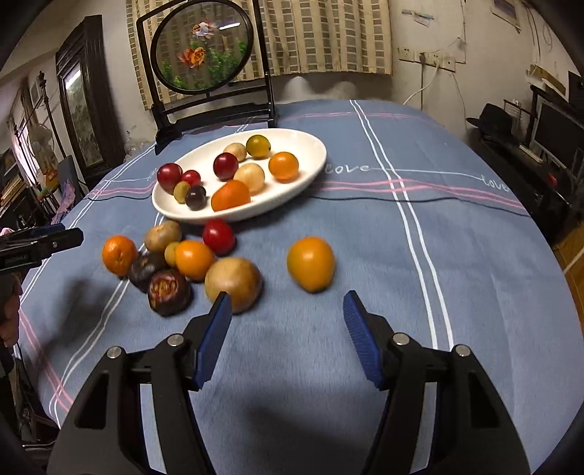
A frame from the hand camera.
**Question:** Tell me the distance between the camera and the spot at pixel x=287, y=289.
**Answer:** 0.176 m.

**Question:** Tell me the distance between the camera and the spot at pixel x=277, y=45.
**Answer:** 0.773 m.

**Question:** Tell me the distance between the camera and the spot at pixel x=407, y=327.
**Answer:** 0.136 m.

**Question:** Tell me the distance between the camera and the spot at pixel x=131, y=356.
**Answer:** 0.064 m.

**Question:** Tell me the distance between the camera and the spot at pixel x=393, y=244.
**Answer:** 0.192 m.

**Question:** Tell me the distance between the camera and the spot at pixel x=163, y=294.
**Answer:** 0.163 m.

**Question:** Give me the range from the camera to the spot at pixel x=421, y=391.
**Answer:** 0.047 m.

